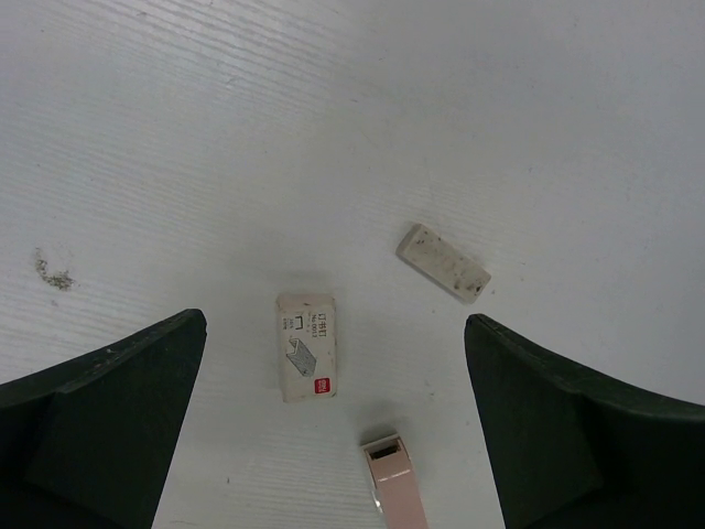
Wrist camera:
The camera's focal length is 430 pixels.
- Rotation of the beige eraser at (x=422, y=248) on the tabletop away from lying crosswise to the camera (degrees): 35
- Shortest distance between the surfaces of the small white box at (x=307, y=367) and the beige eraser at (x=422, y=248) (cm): 4.2
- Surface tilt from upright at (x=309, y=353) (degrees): 88
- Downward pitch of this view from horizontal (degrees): 72
